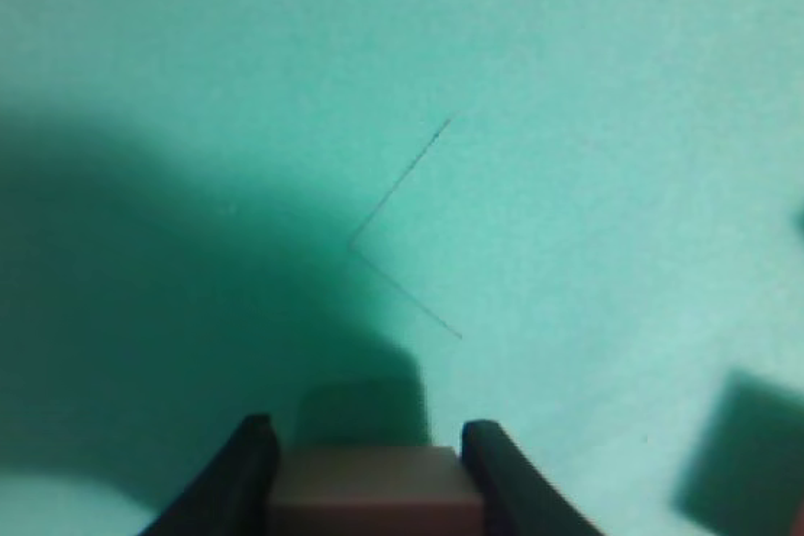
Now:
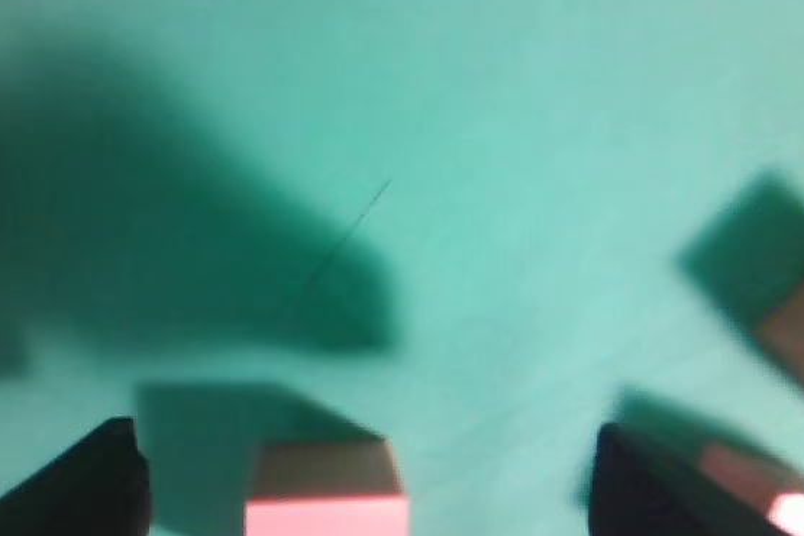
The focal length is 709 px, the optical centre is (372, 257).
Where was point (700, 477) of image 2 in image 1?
on the gripper
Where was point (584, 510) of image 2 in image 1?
[687, 518]
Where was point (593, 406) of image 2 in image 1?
[697, 391]
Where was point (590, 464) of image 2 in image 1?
[692, 462]
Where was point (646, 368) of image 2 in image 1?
[762, 348]
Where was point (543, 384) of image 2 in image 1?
[639, 368]
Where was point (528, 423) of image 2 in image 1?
[619, 414]
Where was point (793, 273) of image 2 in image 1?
out of view
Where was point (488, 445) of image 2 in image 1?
[572, 440]
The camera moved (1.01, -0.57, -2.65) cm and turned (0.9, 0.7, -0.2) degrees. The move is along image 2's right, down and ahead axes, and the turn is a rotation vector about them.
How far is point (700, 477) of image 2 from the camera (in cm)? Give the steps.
In image 1: it moves with the camera, so can't triangulate
Depth ≈ 9.7 cm
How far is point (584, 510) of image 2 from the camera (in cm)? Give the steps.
In image 1: (687, 518)
Lens distortion: small
With the camera's turn undone = (687, 518) rotated by (-0.9, -0.7, 0.2) degrees = (678, 530)
Disparity in x = 678 − 584 = 94 px
Pixels from centre = 678 − 372 = 306 px
Depth = (focal length × move right − pixels from centre × move ahead) ÷ disparity = (709 × 1.01 − 306 × (-2.65)) ÷ 94 = (716.09 − (-810.9)) ÷ 94 = 1526.99 ÷ 94 = 16.2 cm
